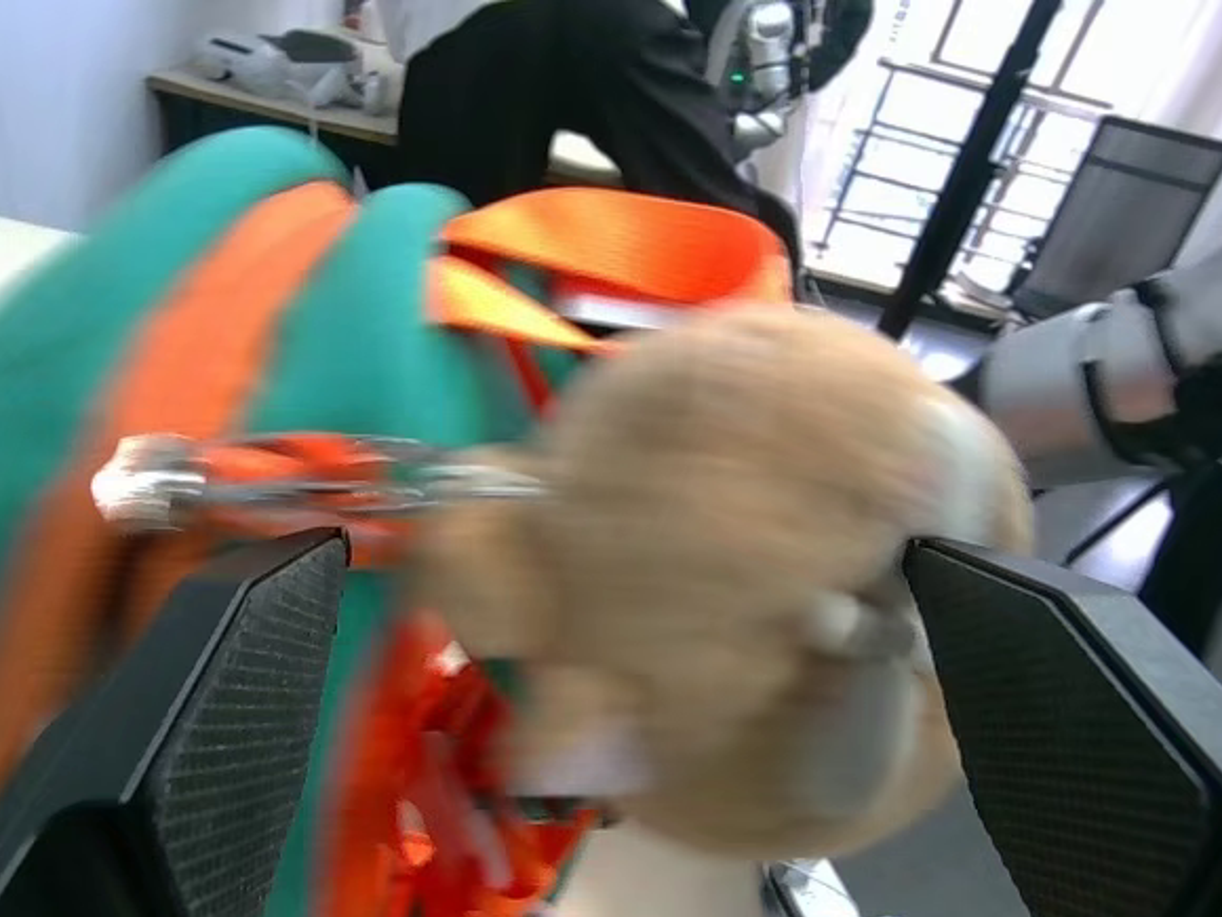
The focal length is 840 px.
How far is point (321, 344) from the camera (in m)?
0.130
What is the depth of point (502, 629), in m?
0.105
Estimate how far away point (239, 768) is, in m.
0.070
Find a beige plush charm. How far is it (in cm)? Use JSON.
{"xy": [696, 599], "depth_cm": 10.0}
